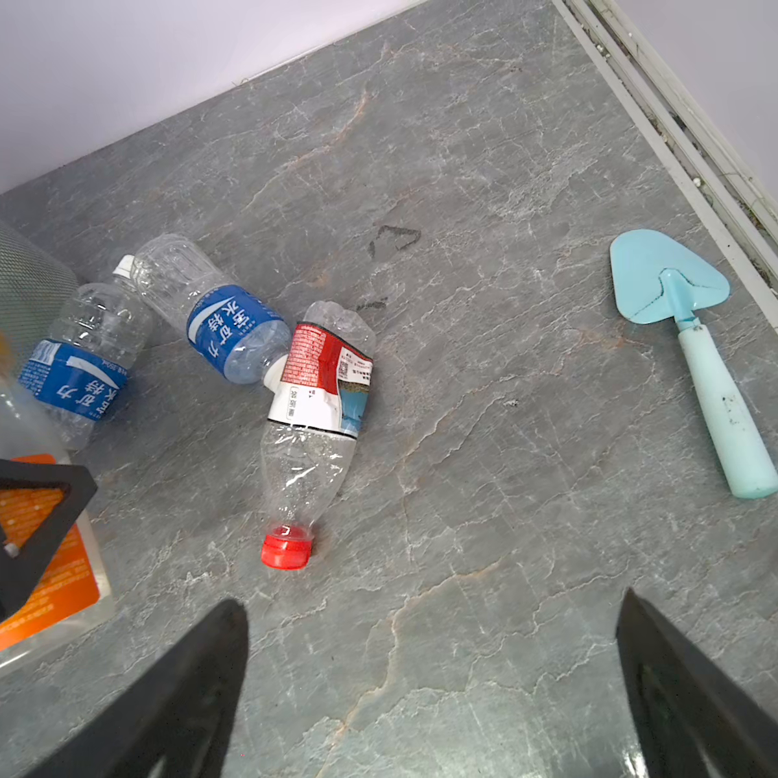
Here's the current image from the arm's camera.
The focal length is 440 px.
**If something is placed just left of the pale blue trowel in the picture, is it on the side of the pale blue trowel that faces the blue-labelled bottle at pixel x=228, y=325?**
Yes.

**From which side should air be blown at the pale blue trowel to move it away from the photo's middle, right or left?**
Left.

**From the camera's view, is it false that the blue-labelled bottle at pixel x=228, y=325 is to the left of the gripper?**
No.

